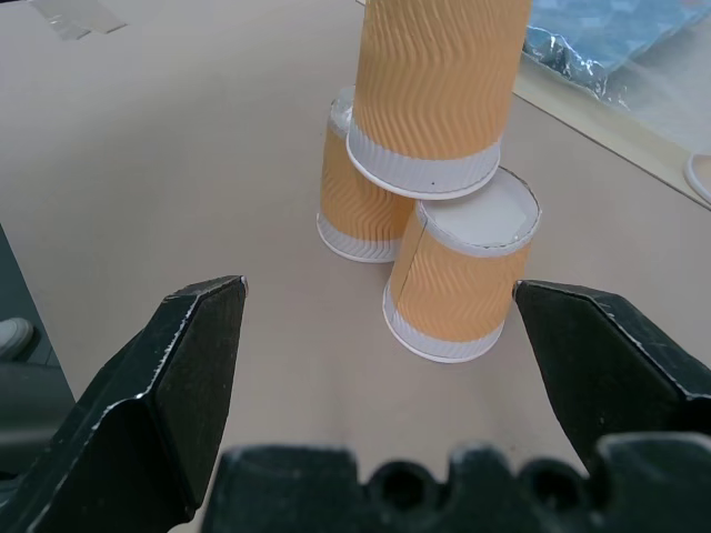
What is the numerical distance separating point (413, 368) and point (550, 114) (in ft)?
0.930

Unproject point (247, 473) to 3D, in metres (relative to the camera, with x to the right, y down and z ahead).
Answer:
(-0.011, 0.023, 0.048)

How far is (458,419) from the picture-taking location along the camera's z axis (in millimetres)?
218

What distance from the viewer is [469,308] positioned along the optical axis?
7.76 inches

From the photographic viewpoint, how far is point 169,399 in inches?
2.39

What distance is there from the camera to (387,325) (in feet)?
0.822

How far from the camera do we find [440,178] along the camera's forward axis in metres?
0.179

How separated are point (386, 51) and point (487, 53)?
1.36 inches

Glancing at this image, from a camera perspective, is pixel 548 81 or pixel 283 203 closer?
pixel 283 203

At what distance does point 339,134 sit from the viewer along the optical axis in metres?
0.219

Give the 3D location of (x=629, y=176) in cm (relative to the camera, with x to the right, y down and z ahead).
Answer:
(22.1, -7.0, 34.2)

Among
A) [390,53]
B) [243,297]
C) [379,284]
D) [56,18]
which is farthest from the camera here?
[56,18]

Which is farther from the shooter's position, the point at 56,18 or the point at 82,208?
the point at 56,18

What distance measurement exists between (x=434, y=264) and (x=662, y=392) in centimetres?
13.0

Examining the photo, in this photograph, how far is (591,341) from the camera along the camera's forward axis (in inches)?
2.93

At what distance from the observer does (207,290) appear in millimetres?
80

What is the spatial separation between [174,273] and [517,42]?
8.57 inches
